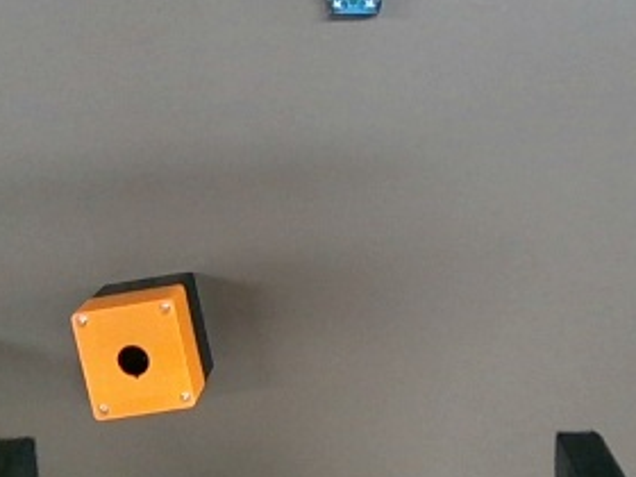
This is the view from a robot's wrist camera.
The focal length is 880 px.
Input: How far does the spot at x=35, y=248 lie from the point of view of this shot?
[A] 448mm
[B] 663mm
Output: [B] 663mm
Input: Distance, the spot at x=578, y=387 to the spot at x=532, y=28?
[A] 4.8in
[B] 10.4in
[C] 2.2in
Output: [B] 10.4in
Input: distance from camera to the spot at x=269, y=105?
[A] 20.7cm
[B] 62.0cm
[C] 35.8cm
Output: [B] 62.0cm
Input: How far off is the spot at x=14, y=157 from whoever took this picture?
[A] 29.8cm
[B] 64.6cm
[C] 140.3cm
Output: [B] 64.6cm
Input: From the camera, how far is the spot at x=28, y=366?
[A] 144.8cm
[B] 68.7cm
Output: [B] 68.7cm
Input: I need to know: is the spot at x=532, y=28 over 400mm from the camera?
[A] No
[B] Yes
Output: [B] Yes
